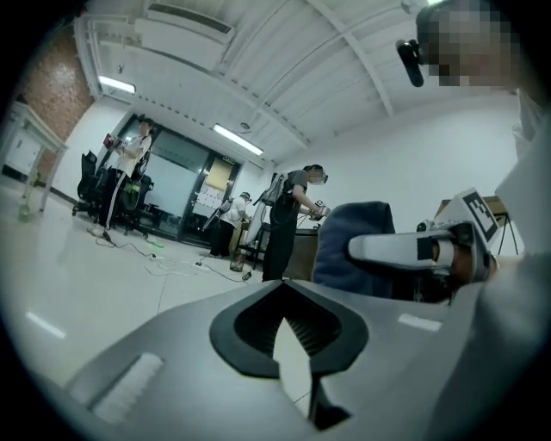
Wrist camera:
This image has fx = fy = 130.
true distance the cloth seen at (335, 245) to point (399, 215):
163 cm
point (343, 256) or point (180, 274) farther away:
Point (180, 274)
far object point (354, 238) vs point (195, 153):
Point (195, 153)
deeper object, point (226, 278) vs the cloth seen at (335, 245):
Point (226, 278)
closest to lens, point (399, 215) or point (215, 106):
Point (399, 215)
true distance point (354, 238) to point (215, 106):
337 cm
